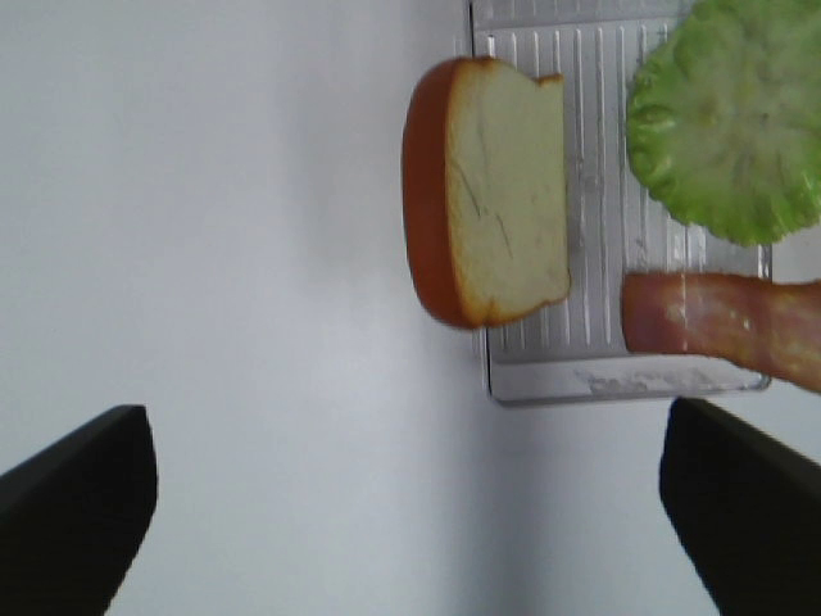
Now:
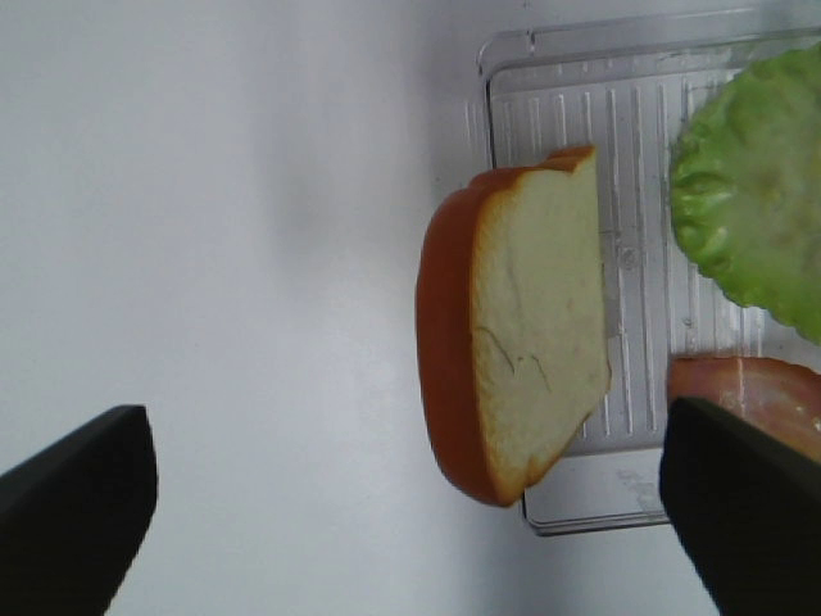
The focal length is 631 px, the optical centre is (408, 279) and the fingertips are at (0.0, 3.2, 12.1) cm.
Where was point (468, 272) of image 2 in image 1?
[445, 112]
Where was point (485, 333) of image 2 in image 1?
[457, 169]
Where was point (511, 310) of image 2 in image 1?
[480, 165]
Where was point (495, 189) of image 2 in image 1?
[470, 61]
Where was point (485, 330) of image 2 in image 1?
[457, 167]
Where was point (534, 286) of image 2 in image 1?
[501, 159]
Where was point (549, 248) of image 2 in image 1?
[516, 137]
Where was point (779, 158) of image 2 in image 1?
[715, 87]
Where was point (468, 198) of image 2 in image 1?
[447, 62]
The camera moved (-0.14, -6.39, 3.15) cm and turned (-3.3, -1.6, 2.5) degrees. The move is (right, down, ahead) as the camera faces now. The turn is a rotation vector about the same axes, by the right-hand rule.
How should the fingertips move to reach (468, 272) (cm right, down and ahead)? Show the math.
Same point in image 1: (445, 112)
Lens distortion: small
With the camera's turn undone = (445, 112) rotated by (3.3, 1.6, -2.5) degrees = (455, 70)
Disparity in y = 70 - 272 = -202 px
Pixels from centre = 70 - 279 = -209 px
Depth = (focal length * move down - pixels from centre * move ahead) / disparity = (631 * (-6.39) - (-209) * 3.15) / (-202) = (-4032.09 - (-658.35)) / (-202) = -3373.74 / (-202) = 16.7 cm
Right of the camera = (x - centre x) * depth / focal length = (468 - 408) * 16.7 / 631 = 1.6 cm
Down from the camera = (y - centre y) * depth / focal length = (272 - 279) * 16.7 / 631 = -0.2 cm
From the fingertips = (right, down, depth) - fingertips = (1.6, -0.2, 16.7) - (0.0, 3.2, 12.1) = (1.6, -3.4, 4.6) cm
If I closed now, would that point be between the fingertips? no
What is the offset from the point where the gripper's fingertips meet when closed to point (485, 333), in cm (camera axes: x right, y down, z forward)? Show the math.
Same point in image 1: (457, 169)
Lens distortion: small
With the camera's turn undone = (457, 169) rotated by (3.3, 1.6, -2.5) degrees = (470, 128)
Disparity in y = 128 - 333 = -205 px
Pixels from centre = 128 - 279 = -151 px
Depth = (focal length * move down - pixels from centre * move ahead) / disparity = (631 * (-6.39) - (-151) * 3.15) / (-205) = (-4032.09 - (-475.65)) / (-205) = -3556.44 / (-205) = 17.3 cm
Right of the camera = (x - centre x) * depth / focal length = (485 - 408) * 17.3 / 631 = 2.1 cm
Down from the camera = (y - centre y) * depth / focal length = (333 - 279) * 17.3 / 631 = 1.5 cm
From the fingertips = (right, down, depth) - fingertips = (2.1, 1.5, 17.3) - (0.0, 3.2, 12.1) = (2.1, -1.7, 5.2) cm
If I closed now, would that point be between the fingertips? no
